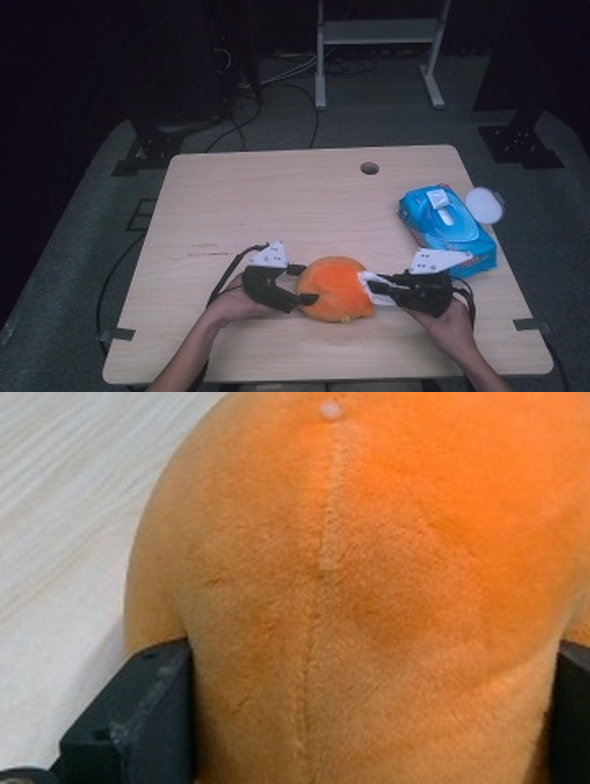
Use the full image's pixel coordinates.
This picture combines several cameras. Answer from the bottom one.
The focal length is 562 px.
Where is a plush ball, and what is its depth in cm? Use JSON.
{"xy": [403, 612], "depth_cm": 7.4}
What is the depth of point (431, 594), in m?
0.074
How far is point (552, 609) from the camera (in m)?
0.080
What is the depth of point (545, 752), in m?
0.086
